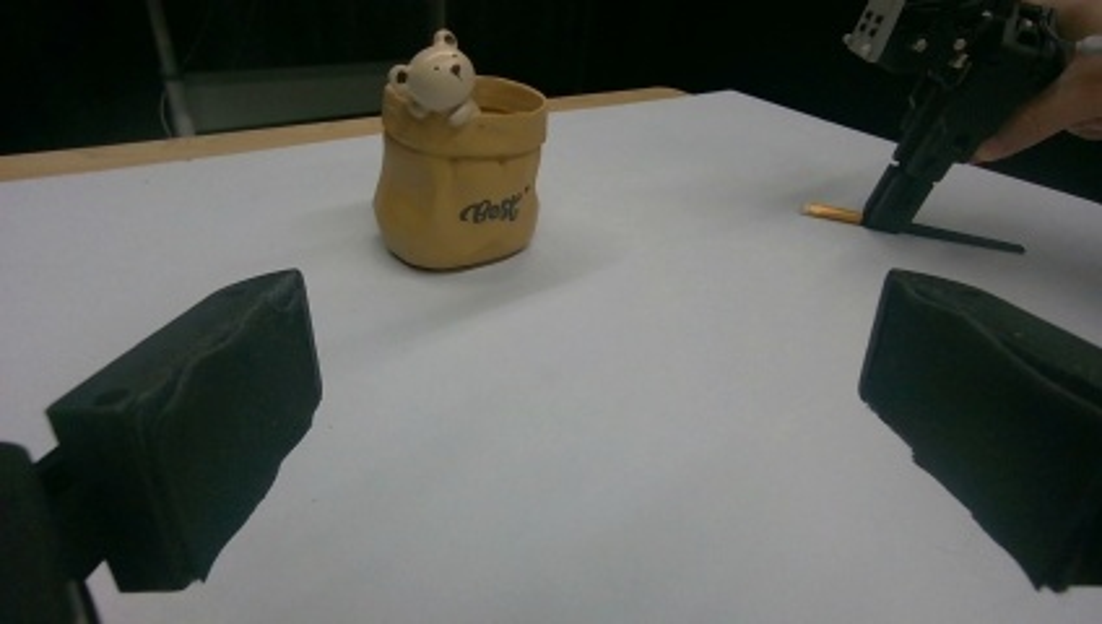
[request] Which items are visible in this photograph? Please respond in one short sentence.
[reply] The photograph shows a tan pot with a bear figure, a slender stick-like object, a second gripper held by a hand, and dark gripper jaws above a white surface.
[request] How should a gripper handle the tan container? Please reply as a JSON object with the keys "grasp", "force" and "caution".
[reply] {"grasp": "close the jaws around the sides of the body", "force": "gentle but secure", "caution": "avoid pressing on the bear figure at the rim"}
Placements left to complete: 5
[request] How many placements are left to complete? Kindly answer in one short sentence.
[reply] There are 5 placements left to complete.
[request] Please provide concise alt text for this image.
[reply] Bear-decorated pot on a white tabletop
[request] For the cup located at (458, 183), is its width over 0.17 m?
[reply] No
